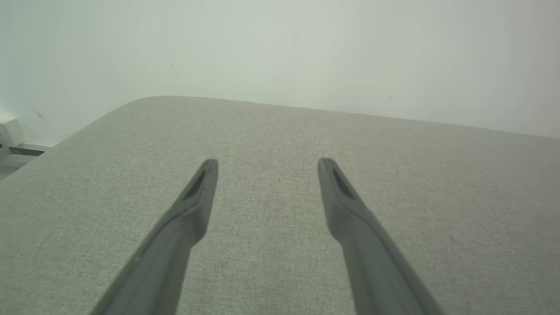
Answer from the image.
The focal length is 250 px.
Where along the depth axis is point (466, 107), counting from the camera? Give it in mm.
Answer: 685 mm
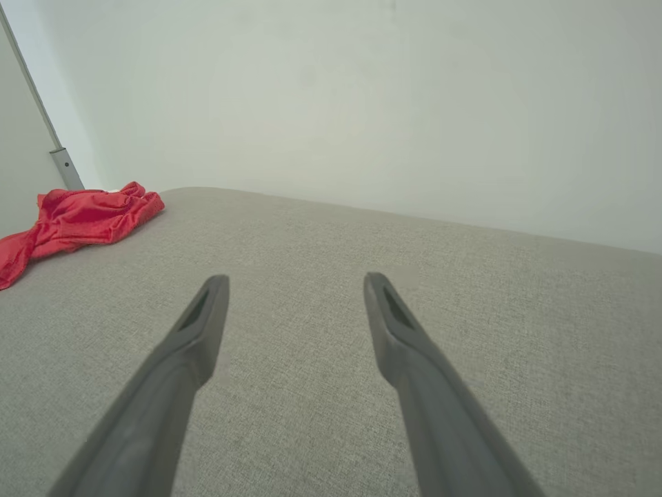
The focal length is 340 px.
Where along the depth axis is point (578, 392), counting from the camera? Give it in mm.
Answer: 206 mm
